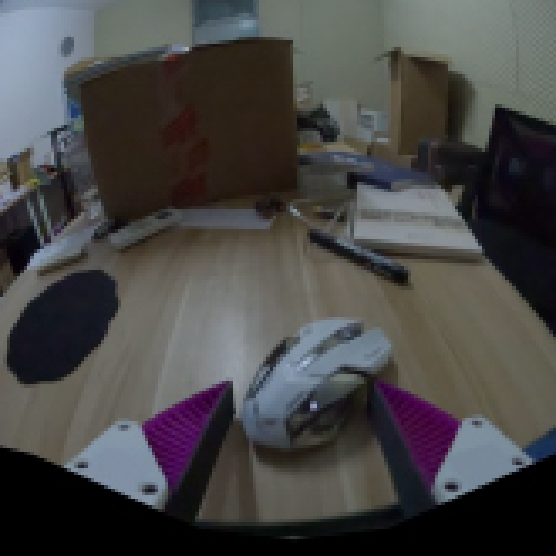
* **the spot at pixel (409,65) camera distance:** 145.6 cm
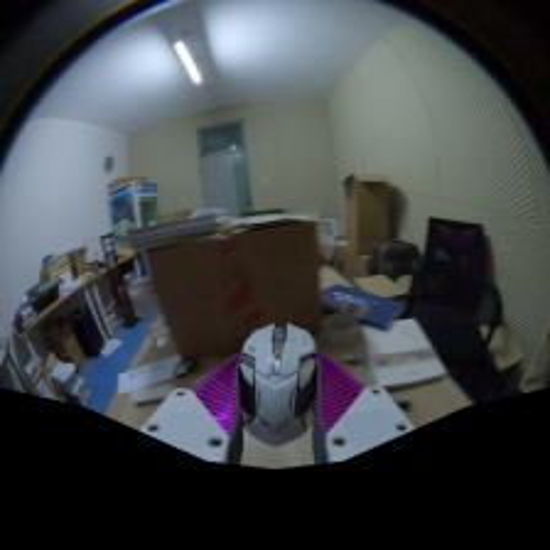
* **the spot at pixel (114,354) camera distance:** 156.4 cm
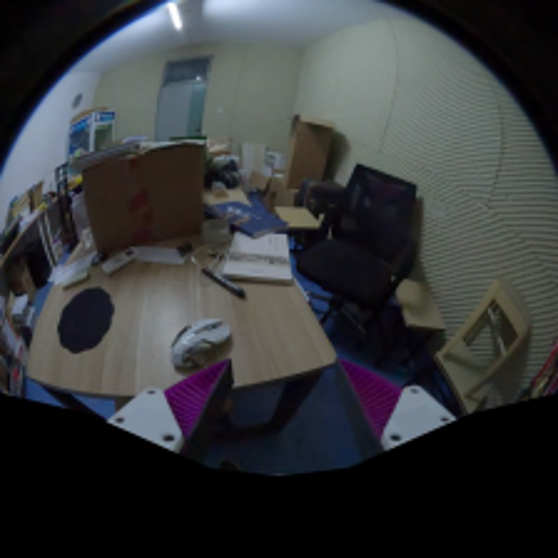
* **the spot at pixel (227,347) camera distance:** 38.4 cm
